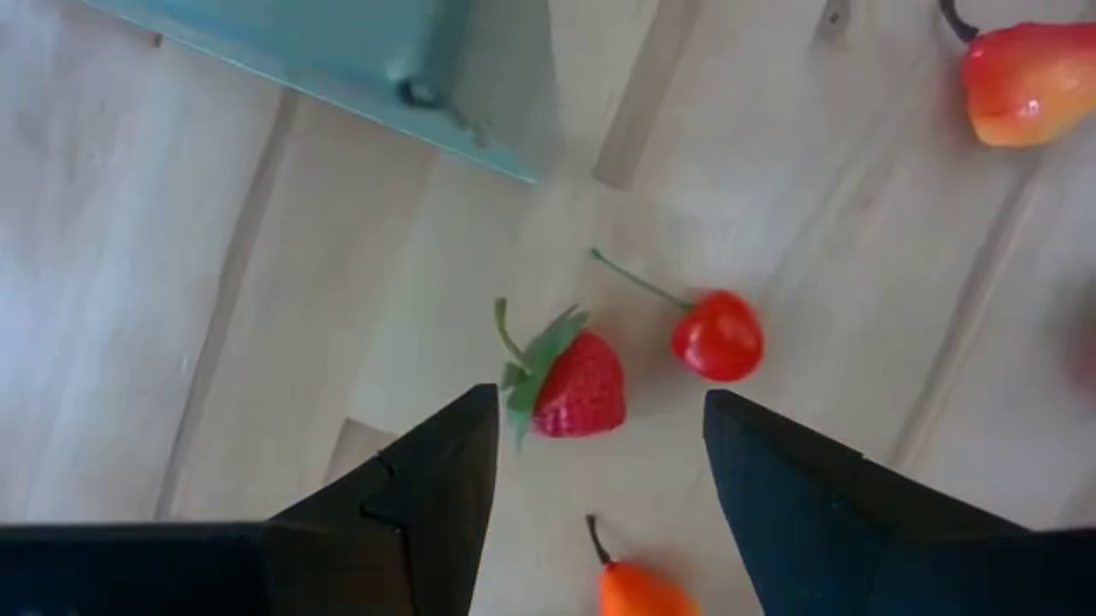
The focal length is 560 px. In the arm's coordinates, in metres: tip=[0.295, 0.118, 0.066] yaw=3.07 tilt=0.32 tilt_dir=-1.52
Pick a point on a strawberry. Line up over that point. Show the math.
Strawberry: at (574, 384)
Going straight down, the gripper lands at: (597, 381)
Offset right in the image ≈ -0.007 m
Offset up in the image ≈ -0.001 m
Image right, in the arm's axes = (cos(yaw), sin(yaw)) = (cos(3.07), sin(3.07)) = (-0.997, 0.072)
Image up, in the arm's axes = (-sin(yaw), cos(yaw)) = (-0.072, -0.997)
Move = offset right × image right + offset up × image up = -0.007 × (-0.997, 0.072) + (-0.001) × (-0.072, -0.997) = (0.007, 0.000) m
Target = tip + move = (0.295, 0.118) + (0.007, 0.000) = (0.302, 0.118) m
Length of the move = √(0.007² + 0.000²) = 0.007 m
Lined up before moving (within 0.02 m)? 0.007 < 0.02, so yes
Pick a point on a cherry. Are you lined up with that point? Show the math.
Cherry: at (716, 336)
Going straight down, the gripper lands at: (597, 381)
Offset right in the image ≈ 0.031 m
Offset up in the image ≈ 0.011 m
Image right, in the arm's axes = (cos(yaw), sin(yaw)) = (cos(3.07), sin(3.07)) = (-0.997, 0.072)
Image up, in the arm's axes = (-sin(yaw), cos(yaw)) = (-0.072, -0.997)
Move = offset right × image right + offset up × image up = 0.031 × (-0.997, 0.072) + 0.011 × (-0.072, -0.997) = (-0.032, -0.009) m
Target = tip + move = (0.295, 0.118) + (-0.032, -0.009) = (0.263, 0.109) m
Length of the move = √((-0.032)² + (-0.009)²) = 0.033 m
Lined up (within 0.02 m)? 0.033 ≥ 0.02, so no
